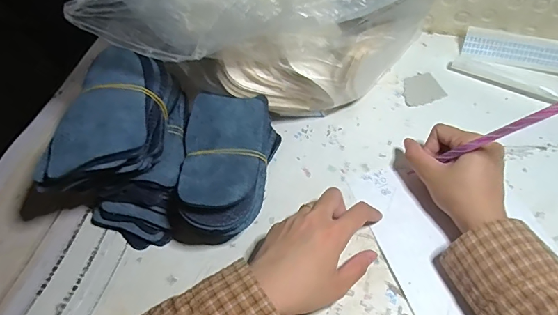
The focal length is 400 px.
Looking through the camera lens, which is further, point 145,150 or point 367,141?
point 367,141

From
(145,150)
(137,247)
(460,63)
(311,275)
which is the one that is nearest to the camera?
(311,275)

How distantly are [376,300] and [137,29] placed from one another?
31.5 cm

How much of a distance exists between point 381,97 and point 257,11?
0.685ft

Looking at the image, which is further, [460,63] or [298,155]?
[460,63]

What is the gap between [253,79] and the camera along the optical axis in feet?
1.30

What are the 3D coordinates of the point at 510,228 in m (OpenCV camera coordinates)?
(0.188, 0.057, 0.323)

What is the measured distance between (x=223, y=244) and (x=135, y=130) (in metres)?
0.14

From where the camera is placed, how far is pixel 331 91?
0.41 meters

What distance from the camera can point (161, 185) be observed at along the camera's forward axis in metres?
0.36

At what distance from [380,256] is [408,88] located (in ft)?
0.71

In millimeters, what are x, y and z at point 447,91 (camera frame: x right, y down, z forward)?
(200, -78, 473)

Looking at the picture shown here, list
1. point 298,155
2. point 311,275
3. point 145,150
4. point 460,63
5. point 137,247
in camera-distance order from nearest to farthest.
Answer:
point 311,275
point 145,150
point 137,247
point 298,155
point 460,63

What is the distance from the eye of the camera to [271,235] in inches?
13.33

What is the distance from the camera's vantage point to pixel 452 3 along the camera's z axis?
49.9cm

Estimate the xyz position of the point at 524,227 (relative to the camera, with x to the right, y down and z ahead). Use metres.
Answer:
(0.201, 0.057, 0.327)

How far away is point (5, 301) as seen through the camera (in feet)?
1.19

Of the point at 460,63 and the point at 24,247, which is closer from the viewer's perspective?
the point at 24,247

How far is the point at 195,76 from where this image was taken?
0.41m

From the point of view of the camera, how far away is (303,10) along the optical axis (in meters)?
0.33

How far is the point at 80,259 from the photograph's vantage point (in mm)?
384

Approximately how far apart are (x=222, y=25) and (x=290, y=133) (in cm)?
15.6

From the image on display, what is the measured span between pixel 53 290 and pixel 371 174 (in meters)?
0.33
